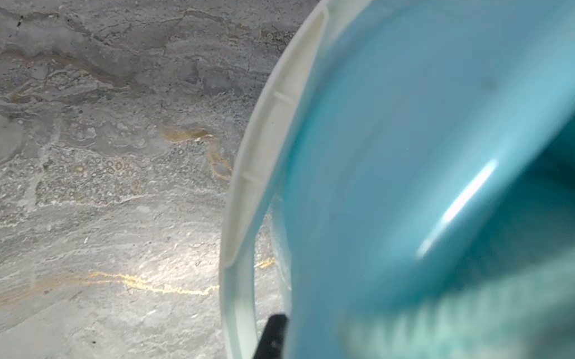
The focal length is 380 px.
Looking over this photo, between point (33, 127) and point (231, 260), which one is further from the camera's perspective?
point (33, 127)

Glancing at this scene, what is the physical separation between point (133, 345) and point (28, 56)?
0.16 metres

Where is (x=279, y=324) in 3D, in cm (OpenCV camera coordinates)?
(-0.1, 3.0, 8.9)

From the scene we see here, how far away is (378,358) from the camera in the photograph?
6.7cm

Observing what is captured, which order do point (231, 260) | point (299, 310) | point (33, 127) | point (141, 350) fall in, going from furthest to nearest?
point (141, 350)
point (33, 127)
point (231, 260)
point (299, 310)

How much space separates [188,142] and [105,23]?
74mm

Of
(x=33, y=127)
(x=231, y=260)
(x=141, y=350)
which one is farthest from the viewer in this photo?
(x=141, y=350)

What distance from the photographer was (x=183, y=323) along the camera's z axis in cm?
24.0

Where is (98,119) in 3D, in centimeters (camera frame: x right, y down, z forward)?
(-10.2, -3.2, 21.1)

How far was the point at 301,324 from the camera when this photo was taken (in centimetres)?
7.2

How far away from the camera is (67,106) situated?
8.16 inches

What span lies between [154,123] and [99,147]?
31 mm

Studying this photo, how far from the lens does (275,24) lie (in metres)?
0.22

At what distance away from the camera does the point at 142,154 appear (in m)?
0.22

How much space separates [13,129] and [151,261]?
0.319 ft

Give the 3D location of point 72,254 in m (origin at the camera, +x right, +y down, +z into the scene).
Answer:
(-0.117, 0.037, 0.222)

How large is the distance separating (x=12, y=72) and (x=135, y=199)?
0.283 ft

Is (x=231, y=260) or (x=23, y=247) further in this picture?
(x=23, y=247)

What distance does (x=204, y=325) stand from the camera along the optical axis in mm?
243

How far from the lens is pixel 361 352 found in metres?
0.07

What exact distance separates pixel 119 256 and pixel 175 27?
12.5 centimetres

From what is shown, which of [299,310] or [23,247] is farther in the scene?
[23,247]

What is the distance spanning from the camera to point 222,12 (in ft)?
0.70
